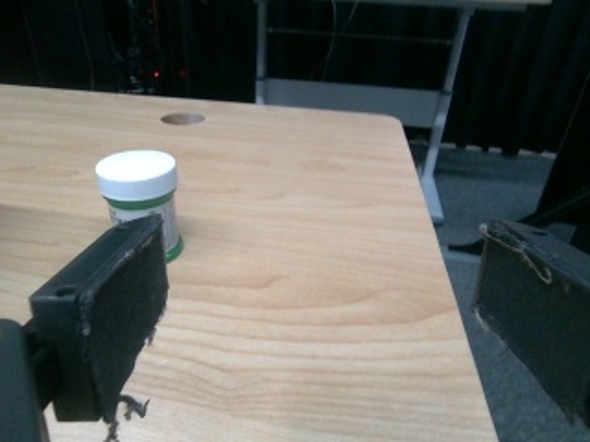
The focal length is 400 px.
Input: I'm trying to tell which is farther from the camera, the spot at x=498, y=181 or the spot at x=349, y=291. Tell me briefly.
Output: The spot at x=498, y=181 is the farther one.
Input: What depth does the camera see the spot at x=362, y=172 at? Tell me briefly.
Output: Depth: 34.8 cm.
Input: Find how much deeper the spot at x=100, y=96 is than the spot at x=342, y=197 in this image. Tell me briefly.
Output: The spot at x=100, y=96 is farther by 21.3 cm.
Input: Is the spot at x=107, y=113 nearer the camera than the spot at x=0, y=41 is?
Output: yes
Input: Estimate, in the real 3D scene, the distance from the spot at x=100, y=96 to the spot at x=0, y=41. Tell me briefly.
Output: Best guess: 134.2 cm.
